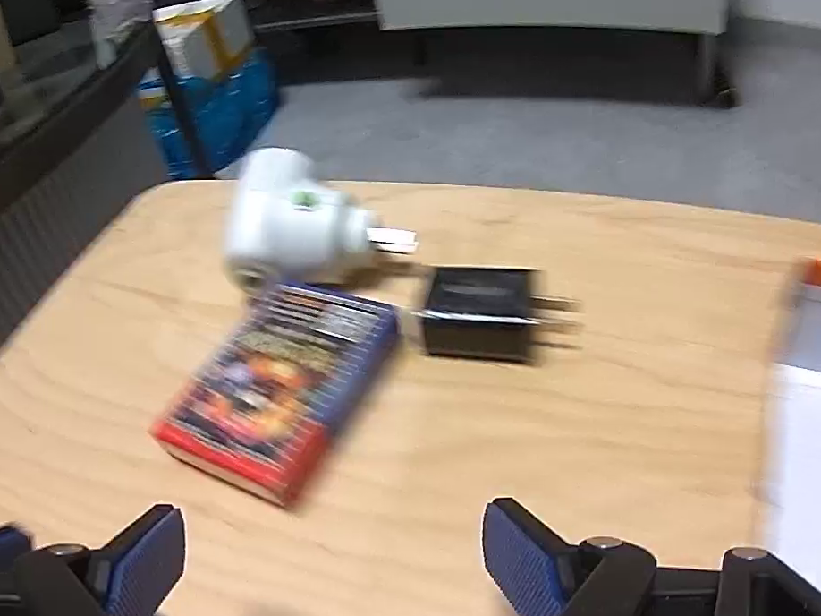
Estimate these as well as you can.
How wide does the hand have to open to take the black charger? Reply in plain English.
I'd put it at 1.7 in.
